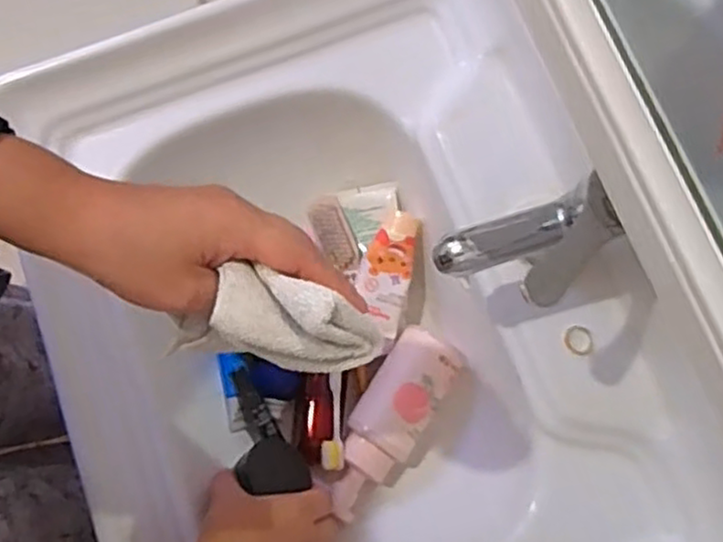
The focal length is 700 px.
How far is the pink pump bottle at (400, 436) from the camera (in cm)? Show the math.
Edge pixels: (437, 337), (337, 517)
Physical span ≈ 18.9 cm
Span in pixels = sqrt((437 - 337)^2 + (517 - 337)^2) = 206 px
Distance = focal length * physical span / span in pixels = 700 * 18.9 / 206 = 64.2 cm
